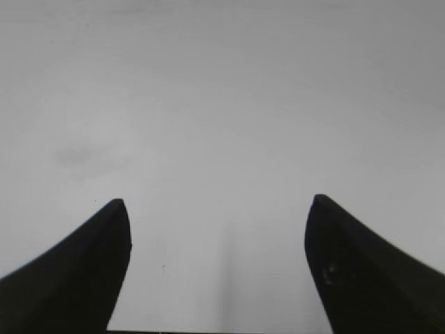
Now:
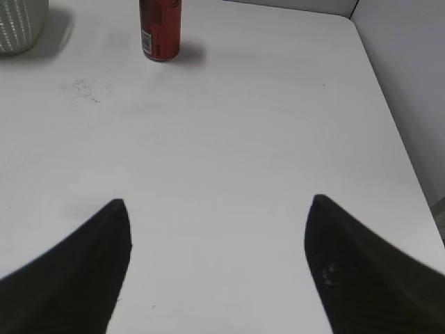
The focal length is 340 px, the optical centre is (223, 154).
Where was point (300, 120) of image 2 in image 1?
[347, 19]
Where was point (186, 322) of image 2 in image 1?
[198, 281]
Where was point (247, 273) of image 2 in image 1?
[266, 228]
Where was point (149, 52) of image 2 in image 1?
out of view
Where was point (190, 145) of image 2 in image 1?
[200, 61]
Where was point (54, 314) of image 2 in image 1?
on the gripper
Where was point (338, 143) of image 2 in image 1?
[394, 54]
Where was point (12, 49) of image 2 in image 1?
out of view
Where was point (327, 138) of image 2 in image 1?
[380, 47]
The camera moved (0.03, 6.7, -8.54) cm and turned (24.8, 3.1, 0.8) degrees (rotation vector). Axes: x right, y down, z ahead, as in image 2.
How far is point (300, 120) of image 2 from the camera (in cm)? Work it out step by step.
Match in image 1: (347, 19)
Lens distortion: small
With the camera's turn undone = (347, 19) rotated by (-24.8, -3.1, -0.8) degrees = (318, 172)
Shift in y = 172 - 120 = 52 px
Pixels from centre = 172 - 154 = 18 px
Depth = (focal length * move down - pixels from centre * move ahead) / shift = (340 * 6.7 - 18 * (-8.54)) / 52 = (2278 - (-153.72)) / 52 = 2431.72 / 52 = 46.8 cm
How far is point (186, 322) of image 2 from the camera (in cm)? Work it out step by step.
Match in image 1: (198, 281)
Lens distortion: small
With the camera's turn undone = (198, 281) rotated by (-24.8, -3.1, -0.8) degrees = (171, 500)
Shift in y = 500 - 322 = 178 px
Pixels from centre = 500 - 154 = 346 px
Depth = (focal length * move down - pixels from centre * move ahead) / shift = (340 * 6.7 - 346 * (-8.54)) / 178 = (2278 - (-2954.84)) / 178 = 5232.84 / 178 = 29.4 cm
